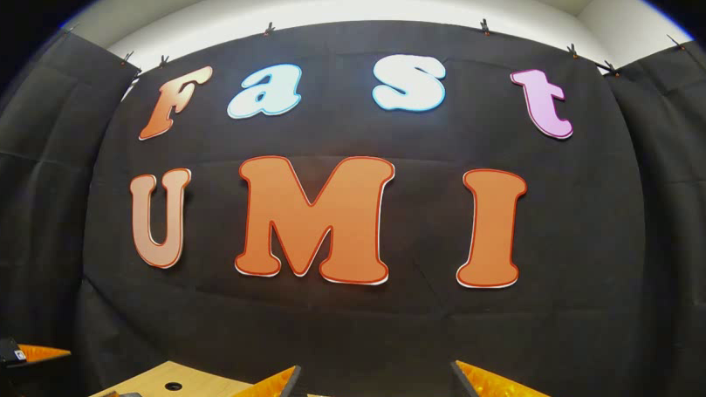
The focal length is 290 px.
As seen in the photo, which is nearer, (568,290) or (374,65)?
(568,290)

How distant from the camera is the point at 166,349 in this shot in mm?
591

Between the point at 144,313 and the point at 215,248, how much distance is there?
0.362m

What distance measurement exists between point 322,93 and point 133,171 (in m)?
0.615

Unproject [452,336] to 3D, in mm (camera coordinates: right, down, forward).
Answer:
(218, 322, 522)

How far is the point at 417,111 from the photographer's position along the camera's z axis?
62.3cm

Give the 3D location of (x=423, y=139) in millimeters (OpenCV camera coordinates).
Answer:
(149, -152, 605)

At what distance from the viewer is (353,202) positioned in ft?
1.917

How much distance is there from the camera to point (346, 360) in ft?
1.763

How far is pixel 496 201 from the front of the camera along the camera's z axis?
1.851 ft

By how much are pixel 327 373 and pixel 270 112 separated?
726mm

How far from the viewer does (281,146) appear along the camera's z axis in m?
0.644

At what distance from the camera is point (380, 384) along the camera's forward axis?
51.9cm

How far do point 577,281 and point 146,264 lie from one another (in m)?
1.131

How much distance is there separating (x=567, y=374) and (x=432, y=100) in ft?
2.846

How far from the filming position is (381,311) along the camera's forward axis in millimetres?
546

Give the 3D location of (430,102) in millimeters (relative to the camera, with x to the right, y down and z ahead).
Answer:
(173, -264, 627)

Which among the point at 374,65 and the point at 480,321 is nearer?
the point at 480,321

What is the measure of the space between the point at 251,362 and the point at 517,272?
2.224 ft

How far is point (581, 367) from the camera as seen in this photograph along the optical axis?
1.517 feet
